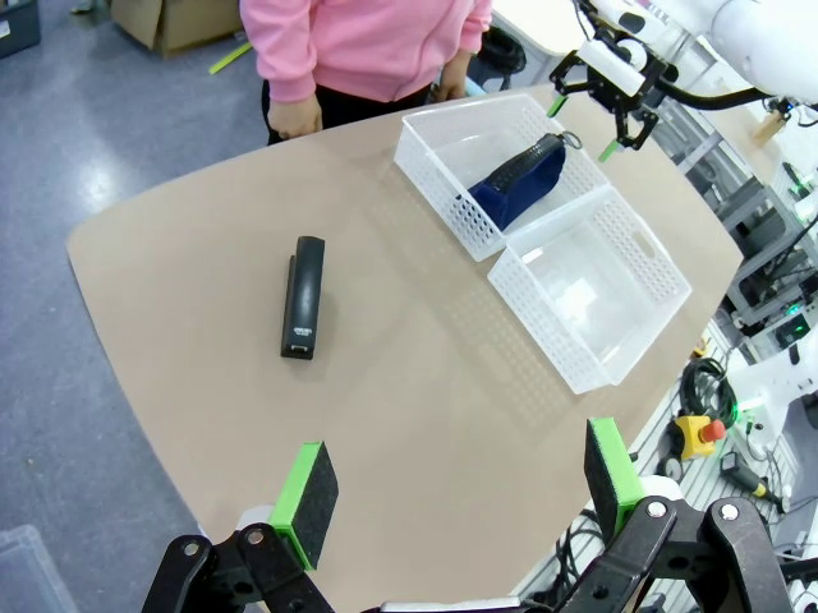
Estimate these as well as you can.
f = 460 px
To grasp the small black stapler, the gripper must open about 1.2 in.
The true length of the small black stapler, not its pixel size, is 4.8 in.
